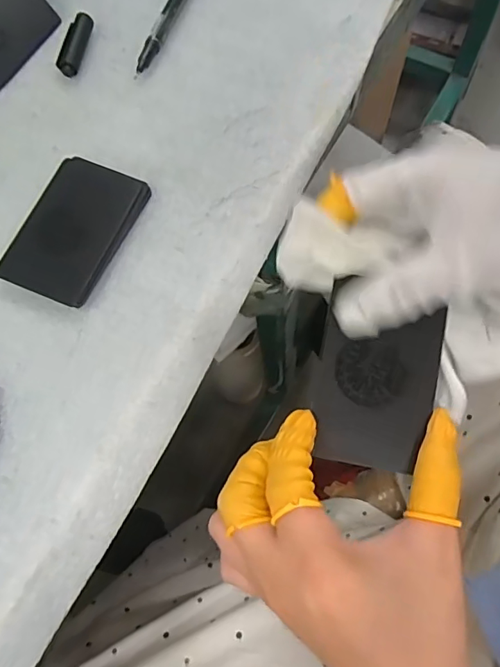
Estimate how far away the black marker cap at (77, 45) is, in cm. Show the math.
Opposite edges: (86, 13), (64, 76)
Physical size ≈ 4.5 cm
Apparent size = √((86 - 64)² + (76 - 13)²) = 67 px
Focal length ≈ 490 px
Distance from the camera = focal length · physical size / apparent size = 490 · 4.5 / 67 = 32.9 cm
